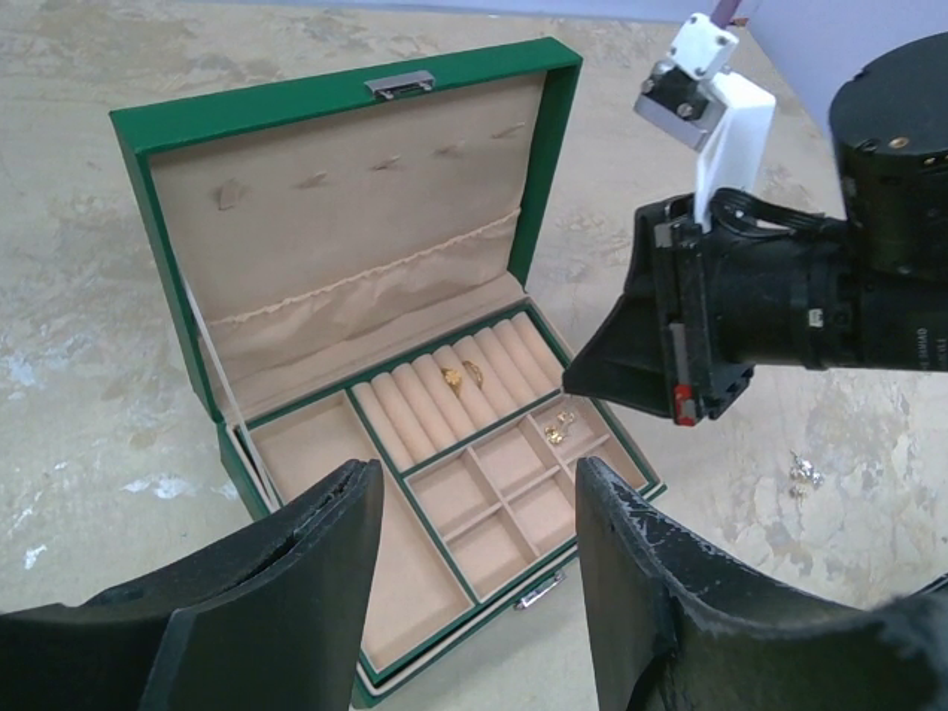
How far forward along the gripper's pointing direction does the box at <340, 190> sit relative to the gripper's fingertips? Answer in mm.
195 mm
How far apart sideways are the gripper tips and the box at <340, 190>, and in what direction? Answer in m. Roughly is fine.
0.08 m to the left
